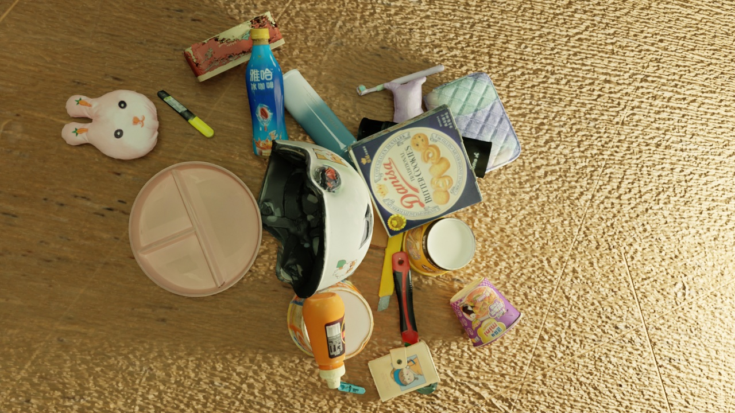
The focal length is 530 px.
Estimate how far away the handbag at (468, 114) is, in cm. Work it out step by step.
Endpoints: (452, 80), (494, 169)
Real size ≈ 19.3 cm
Apparent size = √((494 − 452)² + (169 − 80)²) = 98 px
Distance from the camera = focal length × real size ÷ apparent size = 530 × 19.3 ÷ 98 = 104.4 cm
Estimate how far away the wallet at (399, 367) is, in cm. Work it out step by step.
Endpoints: (373, 380), (432, 359)
Real size ≈ 11.6 cm
Apparent size = √((432 − 373)² + (380 − 359)²) = 63 px
Distance from the camera = focal length × real size ÷ apparent size = 530 × 11.6 ÷ 63 = 97.6 cm
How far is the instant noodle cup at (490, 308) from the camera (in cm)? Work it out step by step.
Endpoints: (468, 284), (501, 336)
Real size ≈ 11.5 cm
Apparent size = √((501 − 468)² + (336 − 284)²) = 62 px
Distance from the camera = focal length × real size ÷ apparent size = 530 × 11.5 ÷ 62 = 98.3 cm
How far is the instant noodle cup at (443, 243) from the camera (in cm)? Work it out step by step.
Endpoints: (403, 246), (475, 246)
Real size ≈ 13.4 cm
Apparent size = 475 − 403 = 72 px
Distance from the camera = focal length × real size ÷ apparent size = 530 × 13.4 ÷ 72 = 98.6 cm
